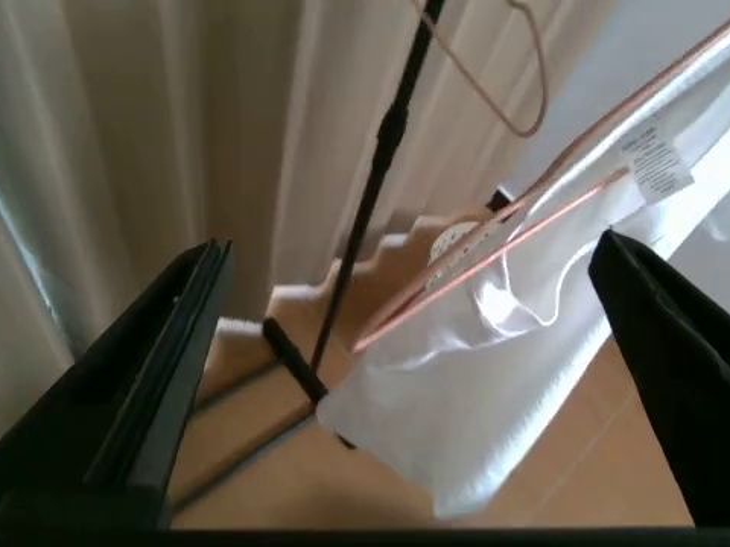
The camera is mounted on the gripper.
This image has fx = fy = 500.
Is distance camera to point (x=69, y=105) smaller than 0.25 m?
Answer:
No
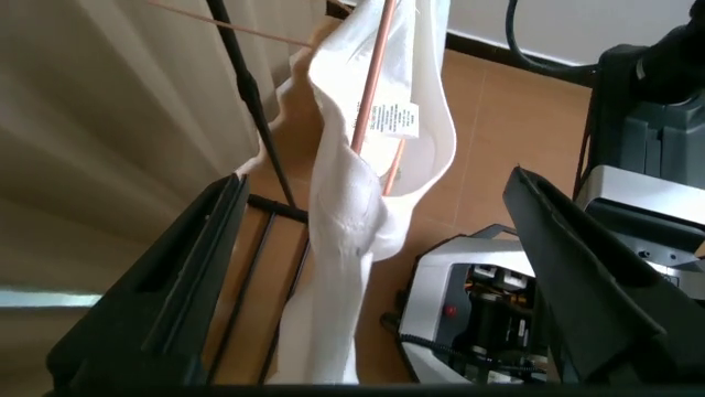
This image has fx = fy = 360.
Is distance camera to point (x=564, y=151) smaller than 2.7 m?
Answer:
Yes
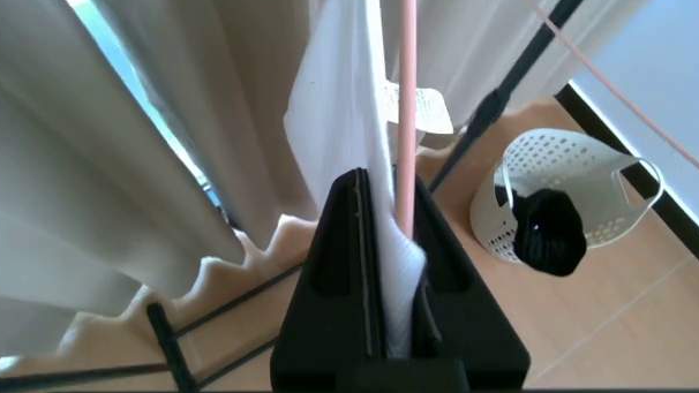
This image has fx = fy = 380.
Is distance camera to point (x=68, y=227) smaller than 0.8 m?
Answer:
Yes
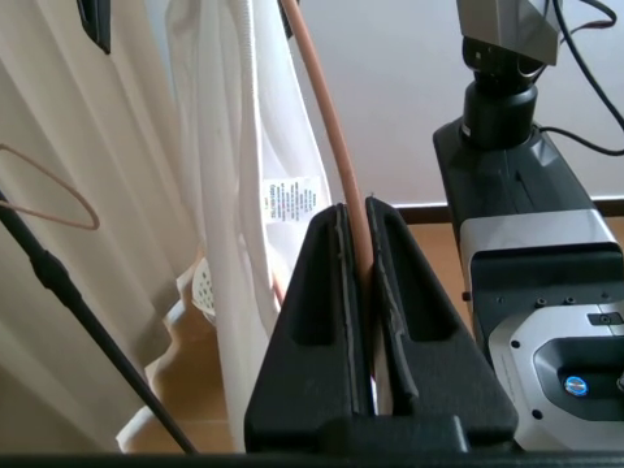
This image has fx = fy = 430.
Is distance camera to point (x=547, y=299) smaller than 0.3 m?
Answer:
No
